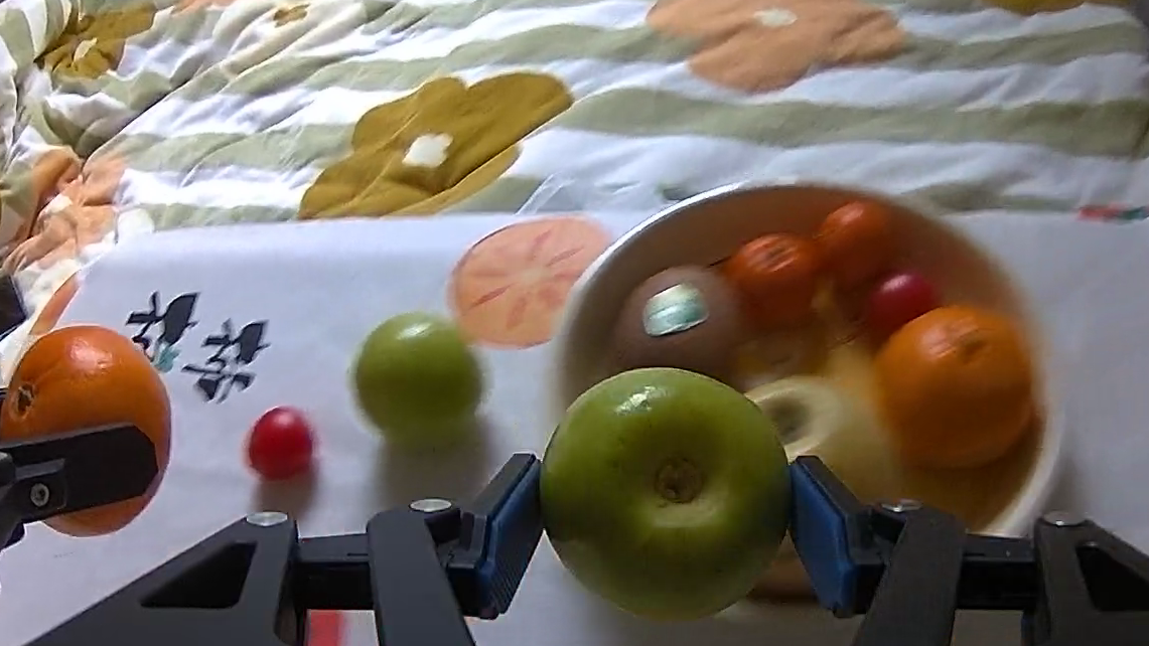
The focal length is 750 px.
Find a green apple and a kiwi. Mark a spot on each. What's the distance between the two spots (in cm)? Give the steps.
Green apple: pixel (663, 490), depth: about 12.1 cm
Kiwi: pixel (680, 317), depth: about 28.2 cm
Difference in the image plane: about 2.4 cm
Depth difference = 28.2 - 12.1 = 16.1 cm
Distance = sqrt(difference in the image plane^2 + depth difference^2) = sqrt(2.4^2 + 16.1^2) = 16.3 cm
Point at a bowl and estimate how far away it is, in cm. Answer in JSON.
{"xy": [1004, 494], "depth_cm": 24.2}
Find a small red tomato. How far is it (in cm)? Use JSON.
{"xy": [283, 436], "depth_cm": 29.2}
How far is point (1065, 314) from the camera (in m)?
0.314
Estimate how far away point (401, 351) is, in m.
0.283
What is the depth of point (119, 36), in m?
0.996
